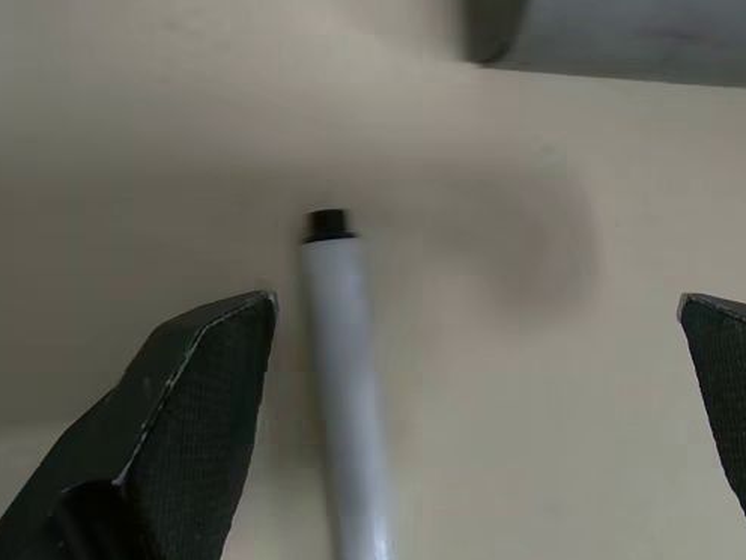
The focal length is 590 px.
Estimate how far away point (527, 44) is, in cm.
12.0
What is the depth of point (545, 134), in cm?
14.0
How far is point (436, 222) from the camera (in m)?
0.128
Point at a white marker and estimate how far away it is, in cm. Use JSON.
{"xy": [330, 250], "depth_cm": 11.2}
